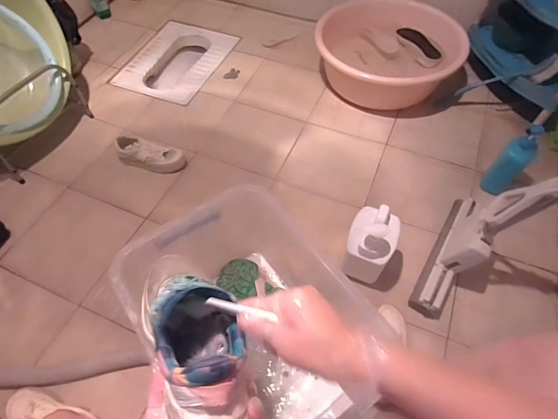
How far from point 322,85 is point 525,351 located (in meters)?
1.151

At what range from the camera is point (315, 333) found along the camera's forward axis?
0.898 ft

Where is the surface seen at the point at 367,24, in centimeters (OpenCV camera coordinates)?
(35.0, -73.0, 141.3)

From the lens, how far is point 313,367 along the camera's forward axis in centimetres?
26.6

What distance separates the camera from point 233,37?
1.583m

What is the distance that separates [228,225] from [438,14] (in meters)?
1.086

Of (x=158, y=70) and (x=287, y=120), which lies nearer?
(x=287, y=120)

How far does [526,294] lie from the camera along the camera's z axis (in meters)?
0.898

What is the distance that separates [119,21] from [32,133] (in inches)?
31.25

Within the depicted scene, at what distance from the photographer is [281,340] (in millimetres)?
279

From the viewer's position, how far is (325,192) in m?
1.128

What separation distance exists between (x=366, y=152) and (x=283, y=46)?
0.657 meters

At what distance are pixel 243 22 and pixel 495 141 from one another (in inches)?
45.88

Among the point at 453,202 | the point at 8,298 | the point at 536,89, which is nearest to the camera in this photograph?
the point at 8,298

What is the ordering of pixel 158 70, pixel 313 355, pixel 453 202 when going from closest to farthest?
pixel 313 355 < pixel 453 202 < pixel 158 70

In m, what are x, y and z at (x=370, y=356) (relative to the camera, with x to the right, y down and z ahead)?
(0.071, 0.115, 0.261)

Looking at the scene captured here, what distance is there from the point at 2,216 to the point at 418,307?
1.313 metres

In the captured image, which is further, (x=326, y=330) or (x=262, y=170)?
(x=262, y=170)

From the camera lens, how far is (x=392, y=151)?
3.979 feet

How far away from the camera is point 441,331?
2.800 ft

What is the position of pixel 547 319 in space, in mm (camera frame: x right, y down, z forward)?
(686, 281, 869)

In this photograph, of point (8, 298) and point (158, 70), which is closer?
point (8, 298)

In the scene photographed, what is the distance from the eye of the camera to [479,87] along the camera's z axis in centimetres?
131.9
